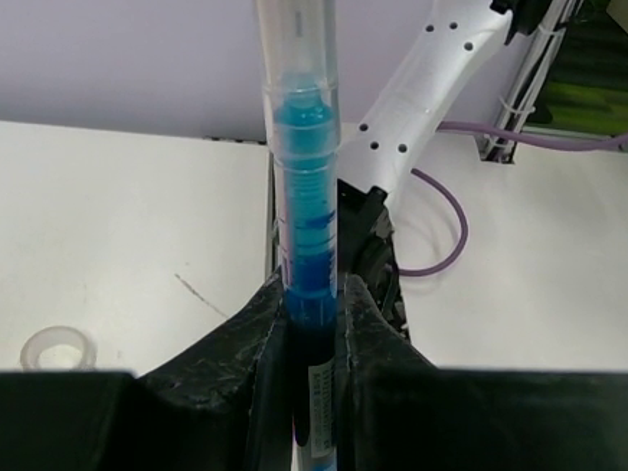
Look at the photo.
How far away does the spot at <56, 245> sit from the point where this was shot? Somewhere near 55.5 cm.
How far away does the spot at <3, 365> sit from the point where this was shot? Somewhere near 46.2 cm.
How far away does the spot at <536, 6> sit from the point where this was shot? Somewhere near 44.4 cm.
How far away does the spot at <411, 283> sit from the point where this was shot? Somewhere near 58.7 cm.
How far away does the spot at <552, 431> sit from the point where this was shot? Somewhere near 3.1 cm.
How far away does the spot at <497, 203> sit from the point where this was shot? Somewhere near 69.2 cm.
